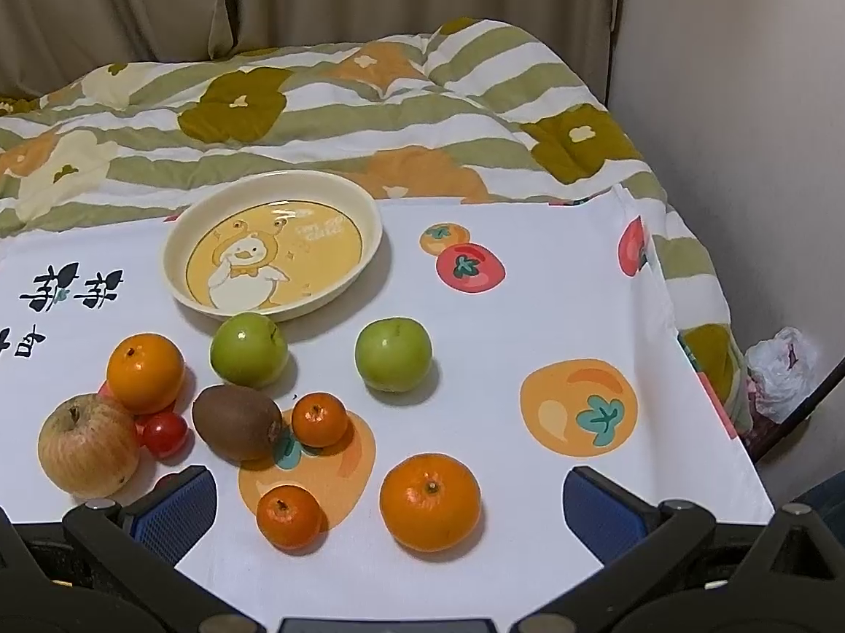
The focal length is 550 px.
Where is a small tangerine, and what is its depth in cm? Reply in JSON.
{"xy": [319, 417], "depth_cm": 34.5}
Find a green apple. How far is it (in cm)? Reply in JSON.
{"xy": [248, 348], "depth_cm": 36.4}
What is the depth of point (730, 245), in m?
0.896
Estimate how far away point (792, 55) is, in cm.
59.0
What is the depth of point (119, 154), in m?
0.971
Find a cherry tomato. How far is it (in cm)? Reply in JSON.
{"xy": [162, 432], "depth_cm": 34.6}
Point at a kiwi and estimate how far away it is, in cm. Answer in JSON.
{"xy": [235, 421], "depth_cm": 33.9}
